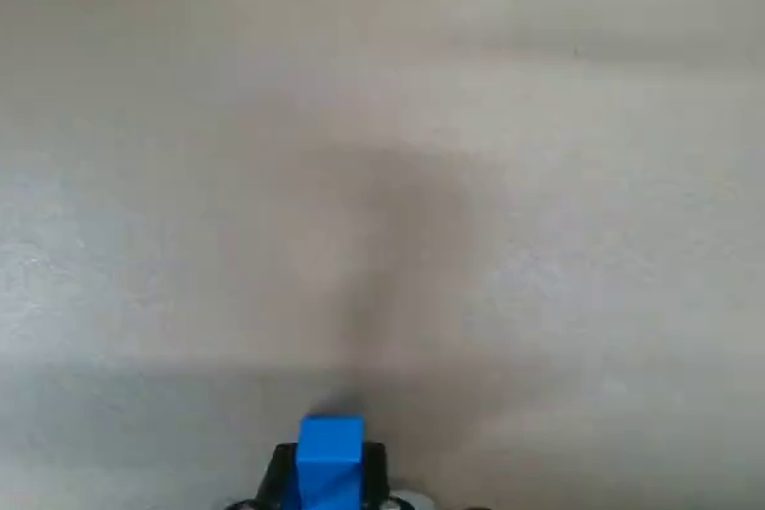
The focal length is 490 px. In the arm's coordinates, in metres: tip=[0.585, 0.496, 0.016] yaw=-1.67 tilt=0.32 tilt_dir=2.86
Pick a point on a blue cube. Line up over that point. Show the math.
Blue cube: pixel (329, 478)
Where the gripper would land: (333, 464)
Gap right in the picture ≈ 0.001 m
Gap up in the picture ≈ 0.009 m, after correcting for the viewing angle (in raw pixels, the point is below the landing spot)
Picture right, in the arm's axes = (cos(yaw), sin(yaw)) = (cos(-1.67), sin(-1.67)) = (-0.099, -0.995)
Picture up, in the arm's axes = (-sin(yaw), cos(yaw)) = (0.995, -0.099)
Move = gap right · picture right + gap up · picture up = 0.001 · (-0.099, -0.995) + 0.009 · (0.995, -0.099) = (0.009, -0.002) m
Target = tip + move = (0.585, 0.496) + (0.009, -0.002) = (0.594, 0.494) m
Distance to move = √(0.009² + (-0.002)²) = 0.009 m
Lined up already (within 0.02 m)? 0.009 < 0.02, so yes
